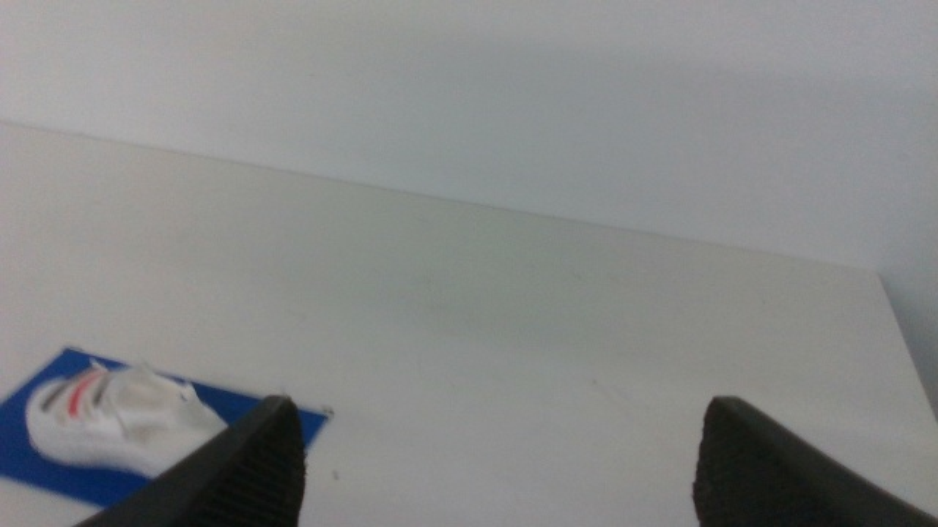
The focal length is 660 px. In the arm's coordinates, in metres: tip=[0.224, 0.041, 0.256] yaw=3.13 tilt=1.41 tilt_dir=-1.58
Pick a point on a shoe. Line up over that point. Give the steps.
Shoe: at (122, 419)
Spot straight below the gripper: below the image
Error right in the image ≈ -0.196 m
Error up in the image ≈ 0.184 m
Image right, in the arm's axes = (cos(yaw), sin(yaw)) = (cos(3.13), sin(3.13)) = (-1.000, 0.012)
Image up, in the arm's axes = (-sin(yaw), cos(yaw)) = (-0.012, -1.000)
Move = error right × image right + error up × image up = -0.196 × (-1.000, 0.012) + 0.184 × (-0.012, -1.000) = (0.194, -0.186) m
New position = tip + move = (0.224, 0.041) + (0.194, -0.186) = (0.418, -0.145) m
Distance to move = √(0.194² + (-0.186)²) = 0.269 m
Lined up before the move (within 0.02 m)? 0.269 ≥ 0.02, so no
